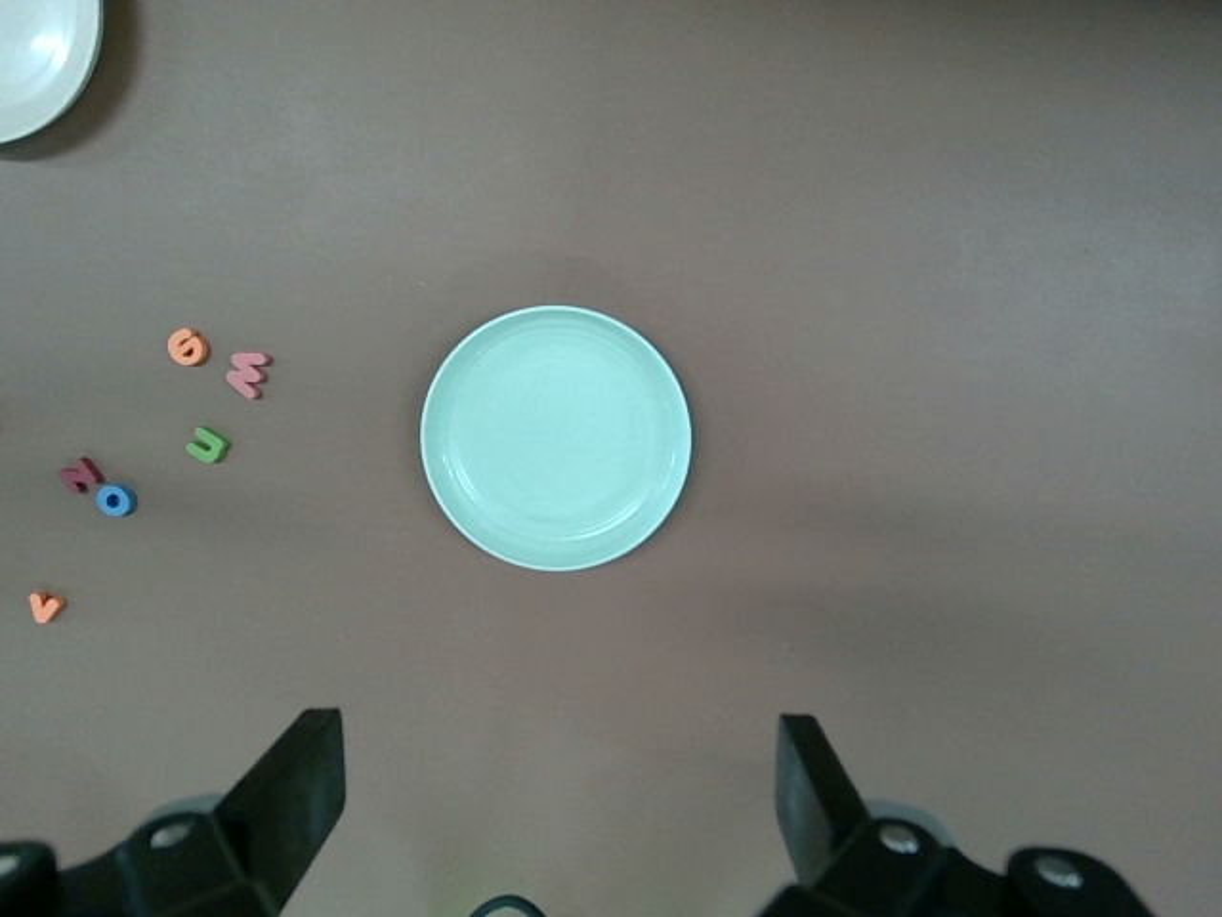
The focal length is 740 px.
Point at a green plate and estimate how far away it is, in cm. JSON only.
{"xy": [554, 425], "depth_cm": 56.2}
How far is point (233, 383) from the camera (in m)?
0.56
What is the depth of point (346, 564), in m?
0.59
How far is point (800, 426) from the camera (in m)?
0.57
